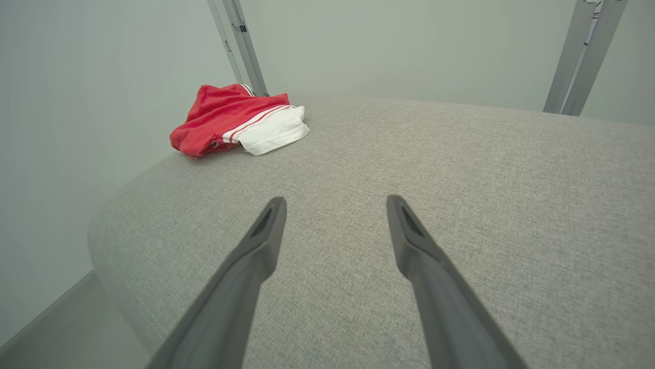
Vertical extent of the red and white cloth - 6.5cm.
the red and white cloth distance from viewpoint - 41.0cm.
